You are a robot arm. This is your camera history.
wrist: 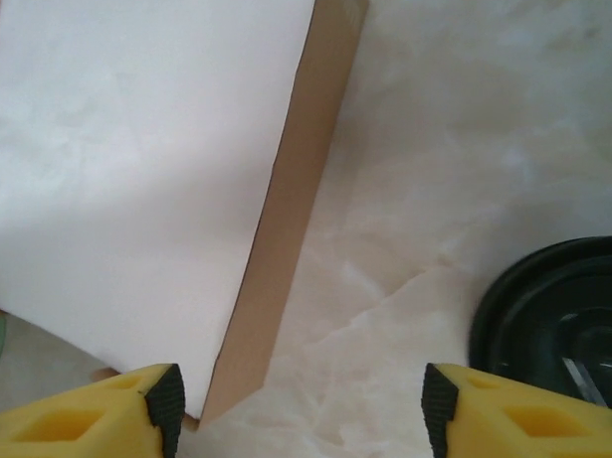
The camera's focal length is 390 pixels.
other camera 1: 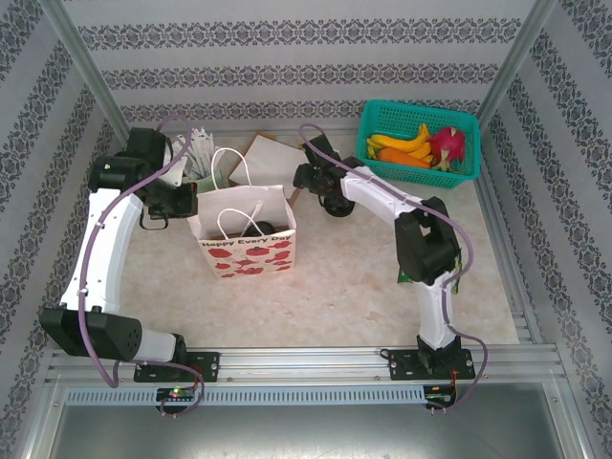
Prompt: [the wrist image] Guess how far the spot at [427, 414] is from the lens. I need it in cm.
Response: approximately 9.0 centimeters

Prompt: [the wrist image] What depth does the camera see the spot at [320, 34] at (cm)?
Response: approximately 15.9 centimeters

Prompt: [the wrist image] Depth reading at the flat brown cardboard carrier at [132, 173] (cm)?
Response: approximately 18.4 centimeters

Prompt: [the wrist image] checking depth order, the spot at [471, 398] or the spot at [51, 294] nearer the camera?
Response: the spot at [471, 398]

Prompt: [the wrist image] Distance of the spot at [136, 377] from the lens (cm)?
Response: approximately 8.1 centimeters

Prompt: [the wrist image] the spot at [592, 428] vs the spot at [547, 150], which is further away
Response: the spot at [547, 150]

